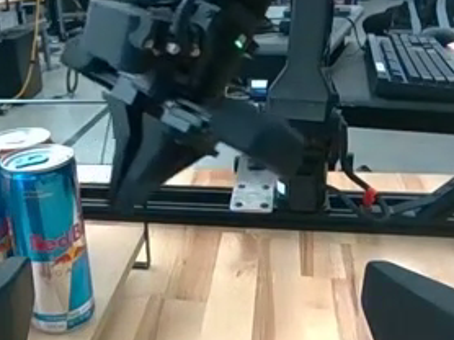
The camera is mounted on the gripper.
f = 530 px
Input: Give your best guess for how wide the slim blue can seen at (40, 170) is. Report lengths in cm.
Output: 5.0 centimeters
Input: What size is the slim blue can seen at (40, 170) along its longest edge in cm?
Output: 14.0 centimeters
